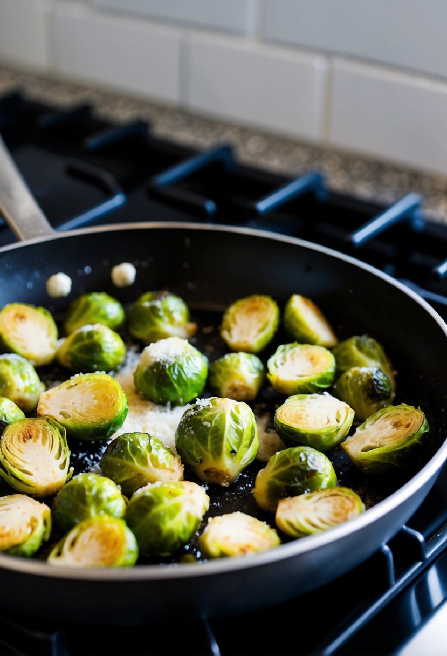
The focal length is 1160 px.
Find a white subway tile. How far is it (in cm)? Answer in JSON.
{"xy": [255, 84], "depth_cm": 108.5}
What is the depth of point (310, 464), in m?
0.71
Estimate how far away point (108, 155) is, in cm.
110.5
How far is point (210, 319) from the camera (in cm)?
91.4
